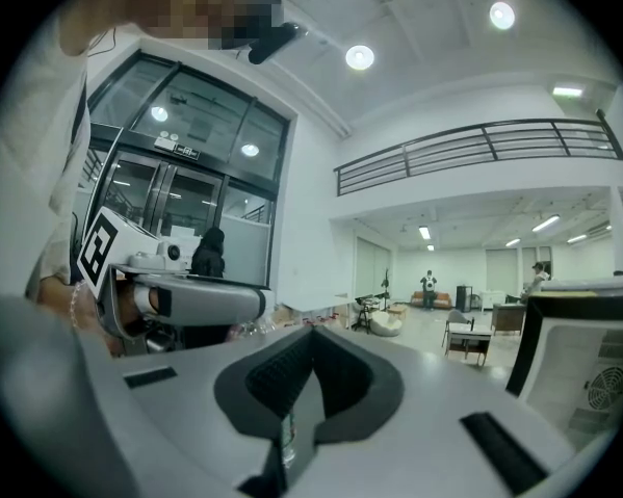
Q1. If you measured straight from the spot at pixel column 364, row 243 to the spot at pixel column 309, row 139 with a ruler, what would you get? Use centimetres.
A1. 335.5 cm.

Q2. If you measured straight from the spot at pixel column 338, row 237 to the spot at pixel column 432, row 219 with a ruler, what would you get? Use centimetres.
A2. 218.0 cm.

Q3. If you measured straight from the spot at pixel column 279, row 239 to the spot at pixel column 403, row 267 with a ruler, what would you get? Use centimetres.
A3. 604.3 cm.

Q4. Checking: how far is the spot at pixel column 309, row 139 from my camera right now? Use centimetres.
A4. 306.6 cm.

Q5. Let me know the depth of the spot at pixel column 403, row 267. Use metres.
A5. 6.326 m.

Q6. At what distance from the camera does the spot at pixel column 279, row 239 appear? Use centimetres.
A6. 252.6 cm.

